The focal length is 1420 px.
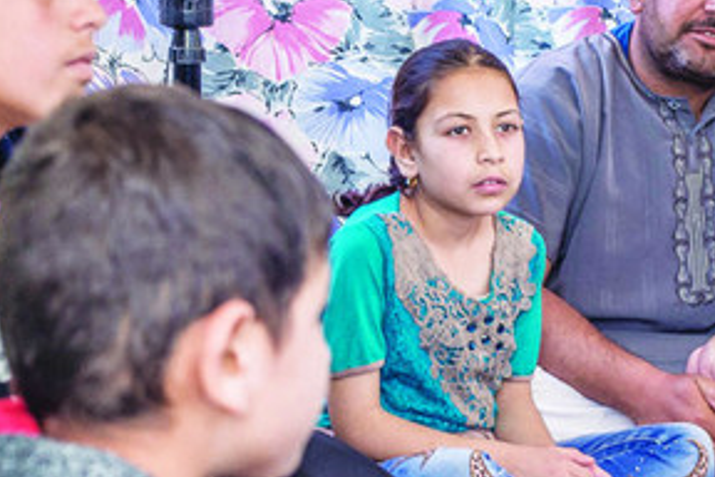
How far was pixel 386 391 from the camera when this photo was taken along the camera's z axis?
2458mm

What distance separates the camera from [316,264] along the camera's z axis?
38.1 inches

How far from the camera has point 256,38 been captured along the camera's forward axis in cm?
325

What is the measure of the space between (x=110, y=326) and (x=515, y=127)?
1.61m

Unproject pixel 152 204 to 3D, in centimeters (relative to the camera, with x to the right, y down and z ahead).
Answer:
(-13, -2, 90)

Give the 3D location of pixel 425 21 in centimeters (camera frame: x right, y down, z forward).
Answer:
(16, -51, 333)

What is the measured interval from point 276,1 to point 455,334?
1142mm

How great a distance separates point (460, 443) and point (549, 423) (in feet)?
1.85

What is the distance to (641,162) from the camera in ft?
9.97

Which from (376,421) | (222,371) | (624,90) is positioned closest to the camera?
(222,371)

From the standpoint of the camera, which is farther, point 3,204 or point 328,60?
point 328,60

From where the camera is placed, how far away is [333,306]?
2329 millimetres

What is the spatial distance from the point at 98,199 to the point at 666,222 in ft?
7.44

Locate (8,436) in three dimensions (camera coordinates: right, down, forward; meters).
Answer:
(-0.21, 0.12, 0.87)

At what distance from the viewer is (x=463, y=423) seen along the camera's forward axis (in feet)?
8.07

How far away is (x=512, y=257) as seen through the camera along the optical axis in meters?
2.54

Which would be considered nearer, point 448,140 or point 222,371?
point 222,371

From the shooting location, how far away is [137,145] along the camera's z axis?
920mm

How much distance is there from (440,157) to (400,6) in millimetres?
982

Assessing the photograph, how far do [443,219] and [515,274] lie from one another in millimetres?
172

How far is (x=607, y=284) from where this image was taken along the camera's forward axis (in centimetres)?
299

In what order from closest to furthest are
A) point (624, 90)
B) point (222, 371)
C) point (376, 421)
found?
point (222, 371), point (376, 421), point (624, 90)

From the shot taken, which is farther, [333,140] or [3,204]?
[333,140]
